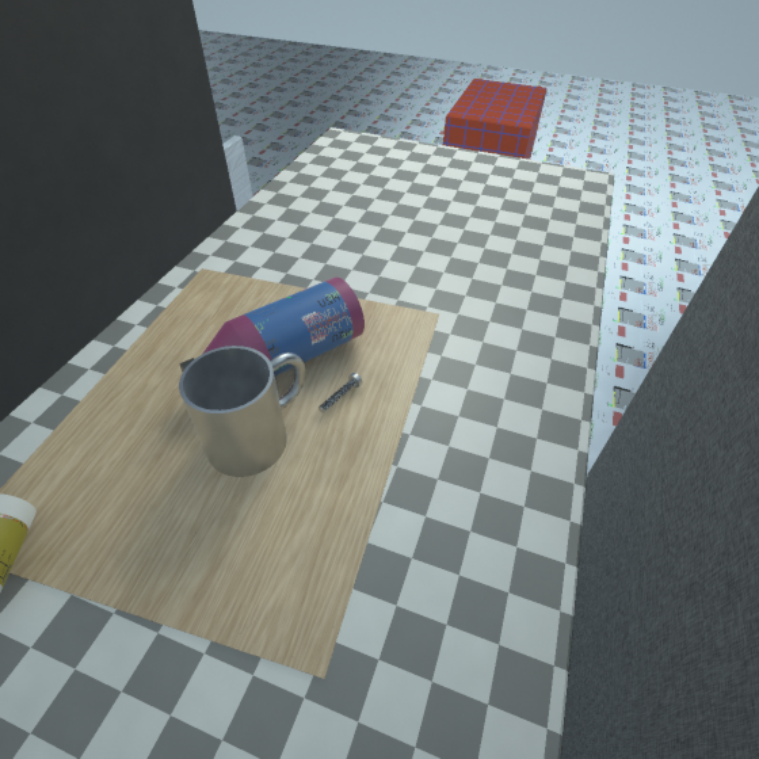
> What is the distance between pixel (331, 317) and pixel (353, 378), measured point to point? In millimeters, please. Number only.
65
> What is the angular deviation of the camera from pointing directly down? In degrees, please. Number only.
43
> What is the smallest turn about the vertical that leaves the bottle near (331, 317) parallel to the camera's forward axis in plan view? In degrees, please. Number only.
53
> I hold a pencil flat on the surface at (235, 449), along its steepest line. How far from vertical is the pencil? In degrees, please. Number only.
0
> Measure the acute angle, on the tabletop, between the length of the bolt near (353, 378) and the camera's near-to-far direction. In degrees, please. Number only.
38
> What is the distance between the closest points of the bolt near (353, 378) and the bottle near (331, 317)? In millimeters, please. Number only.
37
